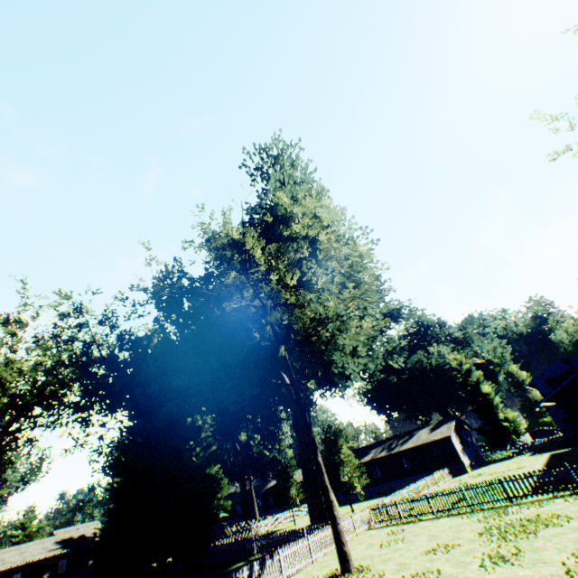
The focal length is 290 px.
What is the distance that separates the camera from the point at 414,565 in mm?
12266

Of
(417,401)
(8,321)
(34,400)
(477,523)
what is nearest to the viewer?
(477,523)

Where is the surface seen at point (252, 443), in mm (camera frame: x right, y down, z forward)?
(-7115, 30130, 56219)

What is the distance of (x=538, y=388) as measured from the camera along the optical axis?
153ft

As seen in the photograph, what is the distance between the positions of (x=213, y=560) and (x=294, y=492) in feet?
43.5

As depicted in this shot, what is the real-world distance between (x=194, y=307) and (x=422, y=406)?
158ft

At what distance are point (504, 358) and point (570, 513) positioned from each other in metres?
48.7

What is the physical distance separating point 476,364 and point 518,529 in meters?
53.8

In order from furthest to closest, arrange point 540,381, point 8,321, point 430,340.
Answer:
point 430,340 → point 540,381 → point 8,321

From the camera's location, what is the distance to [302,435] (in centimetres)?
3133

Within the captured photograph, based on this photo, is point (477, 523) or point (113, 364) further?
point (113, 364)

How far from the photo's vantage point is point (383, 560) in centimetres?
1404

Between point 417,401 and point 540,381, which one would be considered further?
point 417,401

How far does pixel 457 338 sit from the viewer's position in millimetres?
60812

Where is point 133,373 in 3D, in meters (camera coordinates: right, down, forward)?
(-11.05, 5.99, 20.50)

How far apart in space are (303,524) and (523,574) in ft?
112

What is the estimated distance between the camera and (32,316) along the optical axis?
25547 mm

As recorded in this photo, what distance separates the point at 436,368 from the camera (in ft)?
173

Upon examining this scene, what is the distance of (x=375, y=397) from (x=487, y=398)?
19.8m

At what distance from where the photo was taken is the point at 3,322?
2534 cm

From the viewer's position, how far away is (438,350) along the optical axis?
5678 centimetres

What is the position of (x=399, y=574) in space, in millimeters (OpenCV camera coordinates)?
(4510, 11652, 11781)

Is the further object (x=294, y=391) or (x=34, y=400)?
(x=34, y=400)
